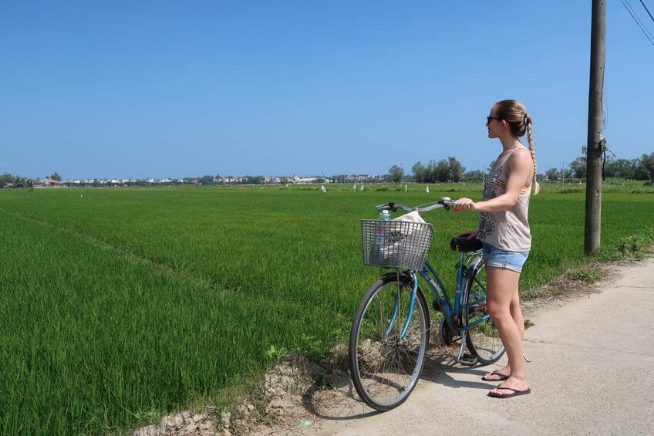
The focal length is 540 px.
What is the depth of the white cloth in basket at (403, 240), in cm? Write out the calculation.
Opposite edges: (374, 240), (431, 240)
True size: about 32.5 cm
Size in the image = 431 - 374 = 57 px
Depth = focal length * true size / size in the image = 540 * 32.5 / 57 = 307.9 cm
